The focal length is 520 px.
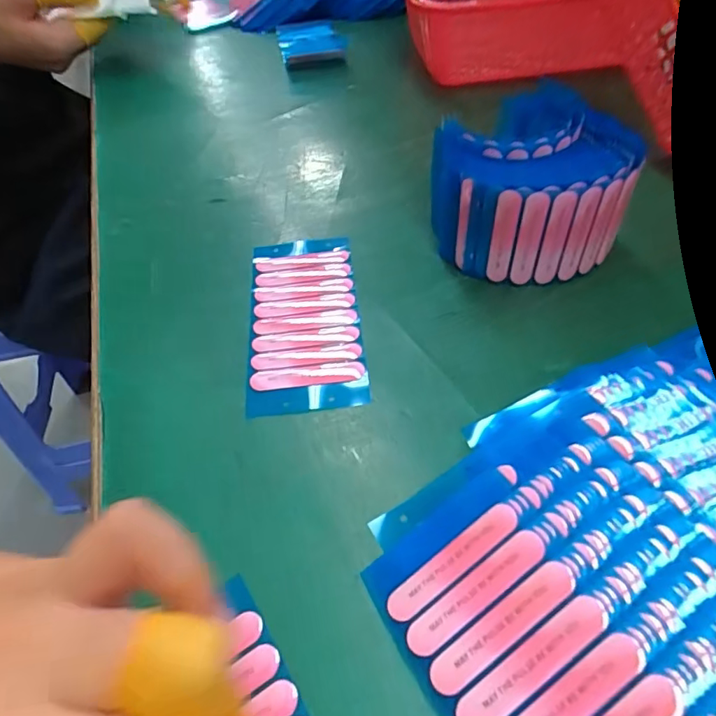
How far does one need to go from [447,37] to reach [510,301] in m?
0.25

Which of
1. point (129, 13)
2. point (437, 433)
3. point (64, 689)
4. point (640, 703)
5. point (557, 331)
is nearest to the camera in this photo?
point (64, 689)

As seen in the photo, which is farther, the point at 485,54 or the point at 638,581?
the point at 485,54

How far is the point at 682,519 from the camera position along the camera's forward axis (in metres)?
0.17

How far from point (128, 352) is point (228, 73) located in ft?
1.08

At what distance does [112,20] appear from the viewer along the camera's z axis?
46.4 cm

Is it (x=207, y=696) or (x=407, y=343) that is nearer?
(x=207, y=696)

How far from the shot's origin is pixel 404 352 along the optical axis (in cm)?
24.2

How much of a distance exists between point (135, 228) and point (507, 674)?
12.23 inches

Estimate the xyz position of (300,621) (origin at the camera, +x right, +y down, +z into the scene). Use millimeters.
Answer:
(-19, 86, 171)

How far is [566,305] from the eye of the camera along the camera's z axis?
0.26 metres

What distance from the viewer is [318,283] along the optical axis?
28.0 centimetres

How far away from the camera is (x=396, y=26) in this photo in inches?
21.76

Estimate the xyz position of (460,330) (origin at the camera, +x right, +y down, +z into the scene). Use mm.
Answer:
(49, -13, 251)

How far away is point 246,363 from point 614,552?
0.544 feet

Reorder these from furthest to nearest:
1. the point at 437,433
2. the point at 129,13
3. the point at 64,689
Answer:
the point at 129,13 > the point at 437,433 > the point at 64,689

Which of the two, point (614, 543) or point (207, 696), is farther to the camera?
point (614, 543)

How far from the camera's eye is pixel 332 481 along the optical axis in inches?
7.98

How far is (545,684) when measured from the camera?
14.2 centimetres

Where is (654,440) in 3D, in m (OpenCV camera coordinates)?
(0.104, 0.029, 0.183)

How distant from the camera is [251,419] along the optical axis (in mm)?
225

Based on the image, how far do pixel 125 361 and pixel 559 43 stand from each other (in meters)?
0.39

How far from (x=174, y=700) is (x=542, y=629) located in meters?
0.10
